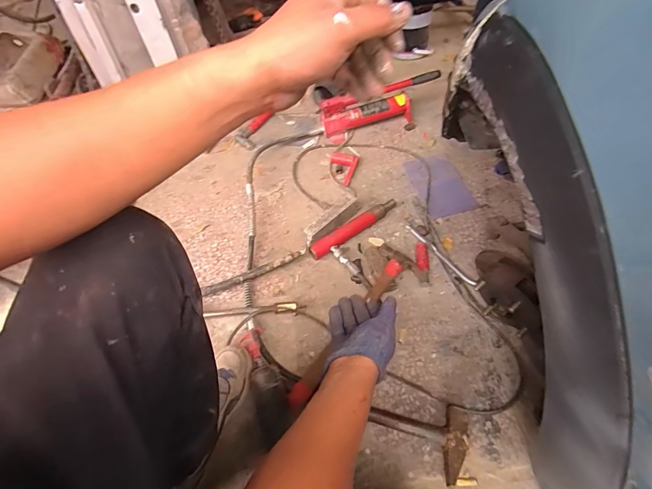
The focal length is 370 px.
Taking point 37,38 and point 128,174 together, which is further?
point 37,38

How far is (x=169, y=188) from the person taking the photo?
1114 millimetres

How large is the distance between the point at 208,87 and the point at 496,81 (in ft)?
1.078

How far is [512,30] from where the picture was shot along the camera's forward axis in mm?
403

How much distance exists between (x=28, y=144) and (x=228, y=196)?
0.813 m

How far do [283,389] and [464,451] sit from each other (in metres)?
0.330

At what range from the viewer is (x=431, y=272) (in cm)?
87.5

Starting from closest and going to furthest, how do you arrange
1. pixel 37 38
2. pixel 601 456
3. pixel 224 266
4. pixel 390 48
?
pixel 390 48, pixel 601 456, pixel 224 266, pixel 37 38

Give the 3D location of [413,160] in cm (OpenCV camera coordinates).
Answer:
(26.6, -25.7, 110.1)

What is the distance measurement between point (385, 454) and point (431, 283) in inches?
14.51

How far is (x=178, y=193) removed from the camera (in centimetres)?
108.9

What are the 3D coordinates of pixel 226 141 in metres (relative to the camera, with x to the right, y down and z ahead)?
(-0.324, -0.339, 1.187)

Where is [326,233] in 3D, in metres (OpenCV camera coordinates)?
(0.000, -0.028, 0.919)

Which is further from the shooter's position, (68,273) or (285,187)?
(285,187)

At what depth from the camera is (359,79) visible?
1.121 feet

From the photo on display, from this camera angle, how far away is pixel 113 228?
0.347 meters

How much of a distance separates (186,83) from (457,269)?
74.4 cm

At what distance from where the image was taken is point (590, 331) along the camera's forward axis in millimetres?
324

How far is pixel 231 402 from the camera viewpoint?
2.262 ft

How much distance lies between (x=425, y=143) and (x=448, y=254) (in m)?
0.421

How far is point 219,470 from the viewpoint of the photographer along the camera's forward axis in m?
0.669

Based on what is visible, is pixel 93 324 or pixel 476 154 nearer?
pixel 93 324

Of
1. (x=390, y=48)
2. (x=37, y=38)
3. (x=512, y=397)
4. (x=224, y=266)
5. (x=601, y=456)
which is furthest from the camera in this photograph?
(x=37, y=38)
